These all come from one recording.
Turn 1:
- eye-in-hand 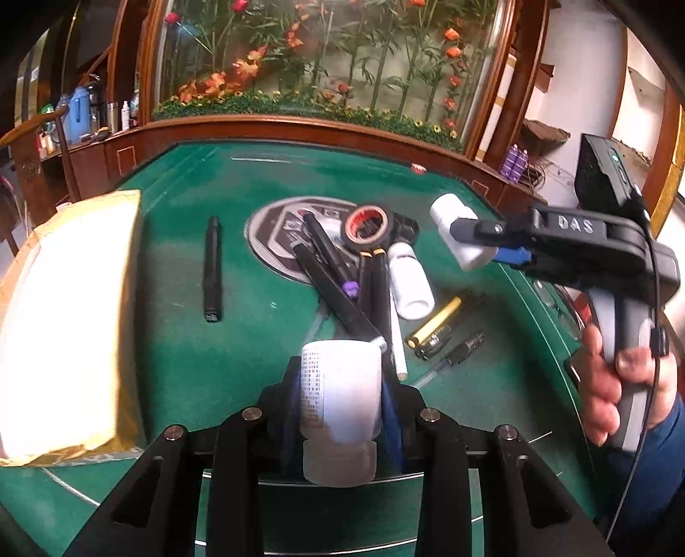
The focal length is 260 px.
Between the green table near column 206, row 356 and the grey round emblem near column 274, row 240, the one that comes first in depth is the green table.
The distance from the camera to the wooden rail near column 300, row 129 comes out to 1.054 m.
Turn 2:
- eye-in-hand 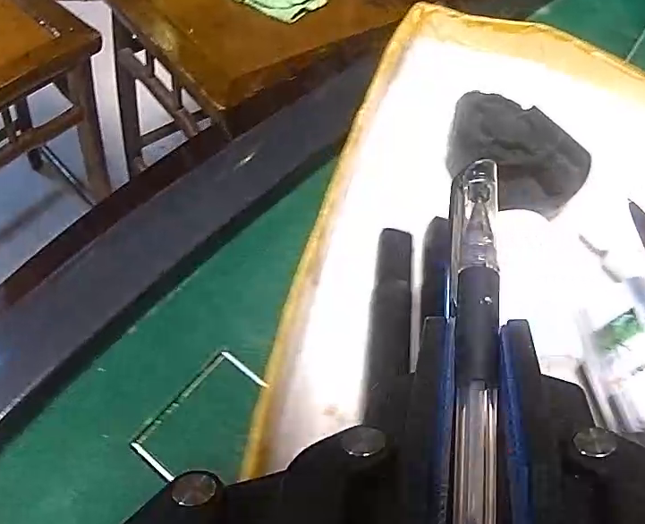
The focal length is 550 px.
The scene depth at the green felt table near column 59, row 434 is 0.156 m.
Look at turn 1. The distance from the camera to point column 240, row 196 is 0.349 m.
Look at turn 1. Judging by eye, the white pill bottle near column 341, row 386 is 0.094 m from the camera.
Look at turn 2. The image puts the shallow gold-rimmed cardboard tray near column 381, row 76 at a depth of 0.214 m.
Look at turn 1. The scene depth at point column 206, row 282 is 0.212 m.
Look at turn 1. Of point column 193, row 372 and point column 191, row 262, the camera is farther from point column 191, row 262.
